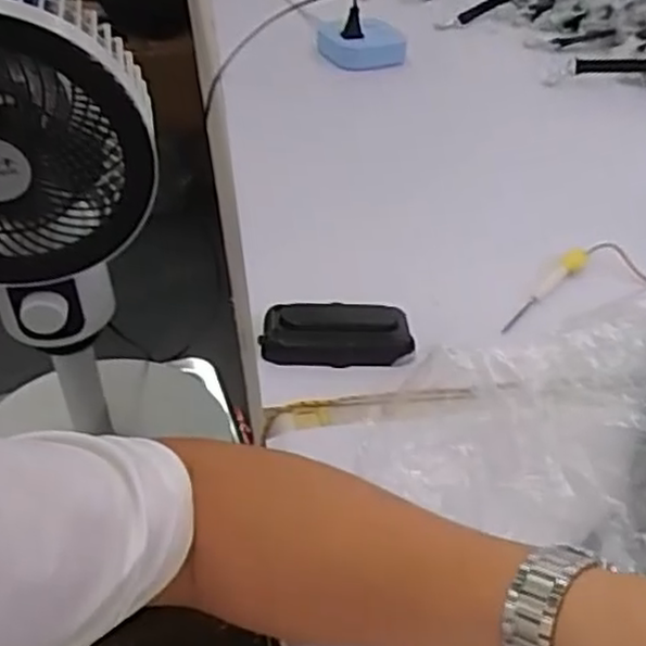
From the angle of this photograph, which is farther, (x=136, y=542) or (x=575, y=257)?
(x=575, y=257)

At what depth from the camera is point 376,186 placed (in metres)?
1.050

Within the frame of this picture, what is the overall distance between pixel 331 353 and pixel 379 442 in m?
0.077

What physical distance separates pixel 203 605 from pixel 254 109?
74.1 cm

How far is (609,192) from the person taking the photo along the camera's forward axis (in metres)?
0.942

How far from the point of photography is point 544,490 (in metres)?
0.458

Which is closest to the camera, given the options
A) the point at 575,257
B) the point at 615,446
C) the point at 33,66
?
the point at 615,446

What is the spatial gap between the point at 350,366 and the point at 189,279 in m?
1.733

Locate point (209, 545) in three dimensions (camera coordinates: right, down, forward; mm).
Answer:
(-56, 110, 393)

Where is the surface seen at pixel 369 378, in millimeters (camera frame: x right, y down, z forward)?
(33, 39, 569)

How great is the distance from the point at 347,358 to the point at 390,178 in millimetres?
536

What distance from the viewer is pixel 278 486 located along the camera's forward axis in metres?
0.390

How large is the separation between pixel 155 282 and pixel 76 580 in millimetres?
1972

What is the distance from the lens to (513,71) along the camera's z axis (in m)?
1.057

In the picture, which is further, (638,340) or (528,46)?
(528,46)

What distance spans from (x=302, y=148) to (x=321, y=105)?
59mm

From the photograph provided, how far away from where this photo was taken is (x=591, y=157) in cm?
96.3

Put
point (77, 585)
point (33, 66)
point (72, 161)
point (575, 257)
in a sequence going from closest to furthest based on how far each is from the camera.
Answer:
1. point (77, 585)
2. point (33, 66)
3. point (72, 161)
4. point (575, 257)

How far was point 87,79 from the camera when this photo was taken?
0.508 m

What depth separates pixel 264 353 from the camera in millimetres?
570

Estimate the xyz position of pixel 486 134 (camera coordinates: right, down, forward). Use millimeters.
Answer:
(205, -236, 1000)

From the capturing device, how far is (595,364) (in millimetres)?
470

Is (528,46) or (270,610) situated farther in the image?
(528,46)
